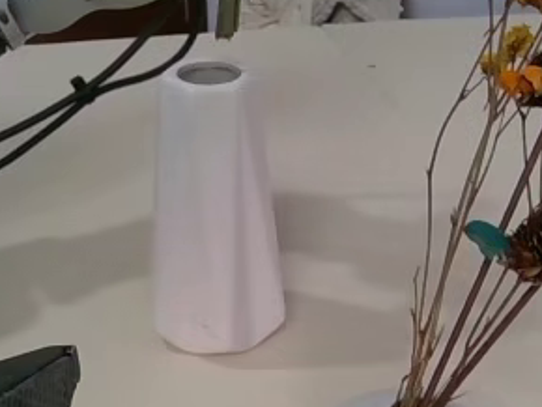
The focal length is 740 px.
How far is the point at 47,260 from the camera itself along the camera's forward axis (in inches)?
18.27

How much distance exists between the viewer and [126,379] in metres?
0.378

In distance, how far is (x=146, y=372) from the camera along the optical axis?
384mm

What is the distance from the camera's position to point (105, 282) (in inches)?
17.57

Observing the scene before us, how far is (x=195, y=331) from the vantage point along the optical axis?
0.388 metres

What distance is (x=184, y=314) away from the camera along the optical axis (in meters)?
0.384

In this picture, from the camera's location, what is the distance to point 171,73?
0.337m

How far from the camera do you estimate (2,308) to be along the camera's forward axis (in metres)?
0.420

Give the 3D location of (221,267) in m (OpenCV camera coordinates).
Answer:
(-0.025, 0.032, 0.368)

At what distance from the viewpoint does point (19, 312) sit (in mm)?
419
